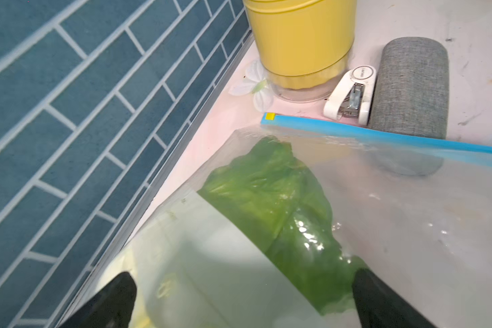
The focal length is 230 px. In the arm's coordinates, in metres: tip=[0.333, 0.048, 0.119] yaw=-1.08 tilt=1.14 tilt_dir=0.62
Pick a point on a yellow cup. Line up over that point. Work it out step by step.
Yellow cup: pixel (297, 17)
Where the gripper would land: (281, 299)
Error right in the picture ≈ 0.050 m
Error up in the picture ≈ 0.185 m
Picture right, in the arm's axes = (cos(yaw), sin(yaw)) = (cos(-1.08), sin(-1.08)) = (0.471, -0.882)
Picture up, in the arm's axes = (-sin(yaw), cos(yaw)) = (0.882, 0.471)
Move = error right × picture right + error up × picture up = 0.050 × (0.471, -0.882) + 0.185 × (0.882, 0.471) = (0.187, 0.043) m
Goal = tip + move = (0.333, 0.048) + (0.187, 0.043) = (0.520, 0.091) m
Distance to move = √(0.187² + 0.043²) = 0.192 m
Lined up already (within 0.02 m)? 0.192 ≥ 0.02, so no
